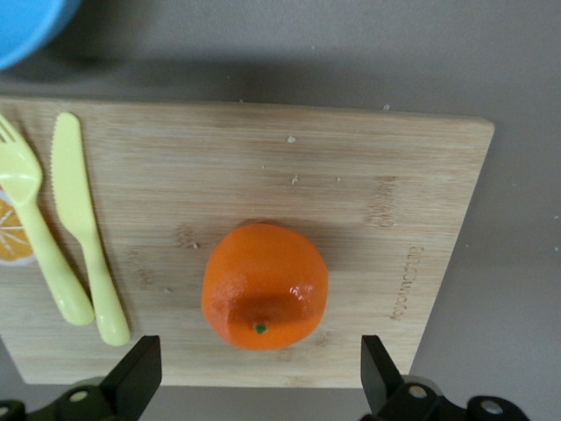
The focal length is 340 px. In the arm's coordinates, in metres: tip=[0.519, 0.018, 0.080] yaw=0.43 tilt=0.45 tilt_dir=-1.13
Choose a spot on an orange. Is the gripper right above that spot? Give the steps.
Orange: at (264, 300)
Where the gripper would land: (263, 316)
Offset right in the image ~ 0.002 m
Offset up in the image ~ 0.008 m
Image right, in the arm's axes = (cos(yaw), sin(yaw)) = (cos(0.43), sin(0.43)) = (0.909, 0.417)
Image up, in the arm's axes = (-sin(yaw), cos(yaw)) = (-0.417, 0.909)
Move = offset right * image right + offset up * image up = 0.002 * (0.909, 0.417) + 0.008 * (-0.417, 0.909) = (-0.002, 0.008) m
New position = tip + move = (0.519, 0.018) + (-0.002, 0.008) = (0.517, 0.026) m
Distance to move = sqrt((-0.002)**2 + 0.008**2) = 0.008 m
Lined up (within 0.02 m)? 0.008 < 0.02, so yes
